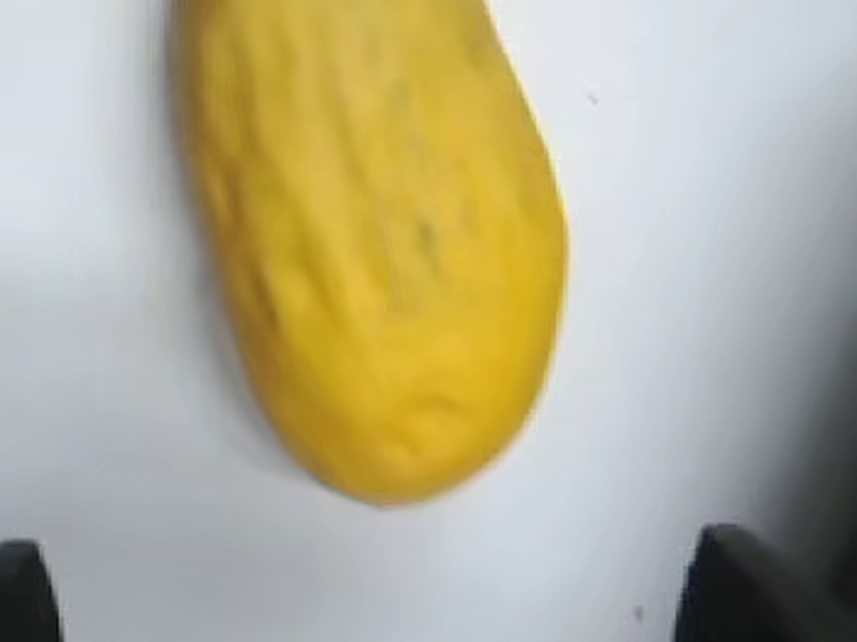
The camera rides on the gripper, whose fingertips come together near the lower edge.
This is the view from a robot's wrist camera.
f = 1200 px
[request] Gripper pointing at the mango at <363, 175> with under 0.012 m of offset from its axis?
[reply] No.
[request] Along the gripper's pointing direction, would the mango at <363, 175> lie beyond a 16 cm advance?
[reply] No.
